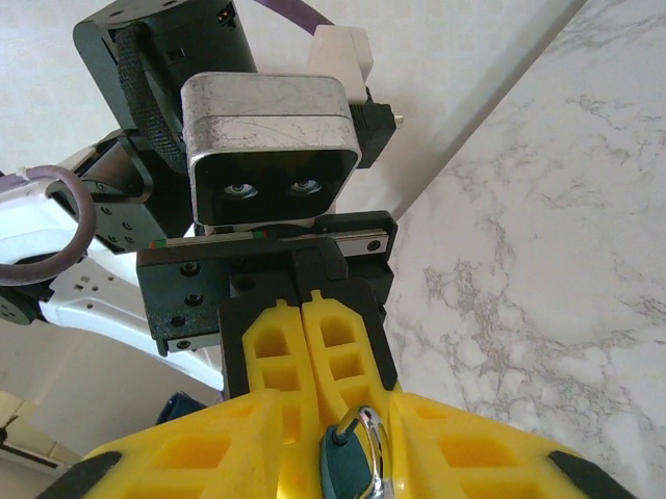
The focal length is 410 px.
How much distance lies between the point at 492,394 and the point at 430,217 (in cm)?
30.1

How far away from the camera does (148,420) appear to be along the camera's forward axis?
1.82 meters

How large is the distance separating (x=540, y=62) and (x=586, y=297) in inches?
16.72

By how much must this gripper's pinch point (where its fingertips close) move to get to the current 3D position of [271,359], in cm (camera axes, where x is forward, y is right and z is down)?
(3.1, -1.9, -0.4)

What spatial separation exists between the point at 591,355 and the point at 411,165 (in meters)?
0.49

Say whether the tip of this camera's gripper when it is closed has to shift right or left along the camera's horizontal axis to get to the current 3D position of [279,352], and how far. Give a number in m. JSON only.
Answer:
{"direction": "left", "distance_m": 0.018}

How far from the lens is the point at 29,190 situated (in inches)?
10.50

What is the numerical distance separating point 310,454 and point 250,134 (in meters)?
0.09

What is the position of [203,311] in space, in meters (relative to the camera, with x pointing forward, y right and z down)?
(0.155, -0.049, 0.022)

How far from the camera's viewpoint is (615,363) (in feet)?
0.89

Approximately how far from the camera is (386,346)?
13.4 centimetres

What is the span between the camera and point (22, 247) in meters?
0.30

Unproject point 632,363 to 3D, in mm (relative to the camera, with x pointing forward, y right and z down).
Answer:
(264, 195, 72)

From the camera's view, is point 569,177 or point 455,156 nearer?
point 569,177

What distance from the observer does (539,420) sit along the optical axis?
0.29 meters

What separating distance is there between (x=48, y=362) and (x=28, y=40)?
1503 mm

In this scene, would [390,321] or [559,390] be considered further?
[390,321]

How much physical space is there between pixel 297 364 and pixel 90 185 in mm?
177

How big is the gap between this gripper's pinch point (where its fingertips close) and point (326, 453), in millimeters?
24

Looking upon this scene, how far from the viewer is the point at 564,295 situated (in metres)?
0.33

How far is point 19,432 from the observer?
2.62 m

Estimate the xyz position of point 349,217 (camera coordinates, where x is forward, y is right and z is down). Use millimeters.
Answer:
(169, 7, -15)

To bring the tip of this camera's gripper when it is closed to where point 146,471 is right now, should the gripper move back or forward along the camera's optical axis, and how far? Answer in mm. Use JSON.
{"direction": "back", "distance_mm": 34}

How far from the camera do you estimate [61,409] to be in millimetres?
1733

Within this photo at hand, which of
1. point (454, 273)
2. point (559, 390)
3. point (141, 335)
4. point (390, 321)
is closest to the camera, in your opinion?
point (559, 390)

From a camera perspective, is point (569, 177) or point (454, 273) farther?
point (454, 273)

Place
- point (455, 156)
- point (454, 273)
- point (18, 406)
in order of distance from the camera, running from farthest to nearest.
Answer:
point (18, 406), point (455, 156), point (454, 273)
